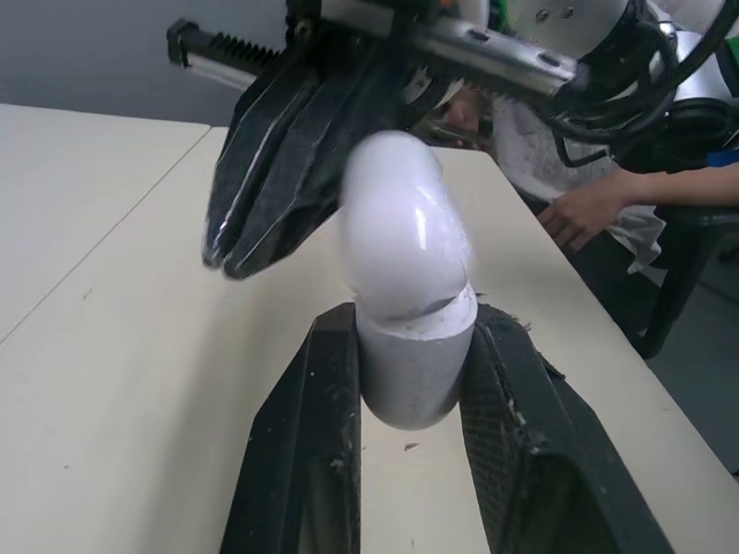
What is the true length of the case, not its size in pixels? Report lengths in cm. A rough figure will do.
5 cm or so.

How wide is the case, for grasping purposes? Report lengths in cm. A rough figure will do.
roughly 2 cm

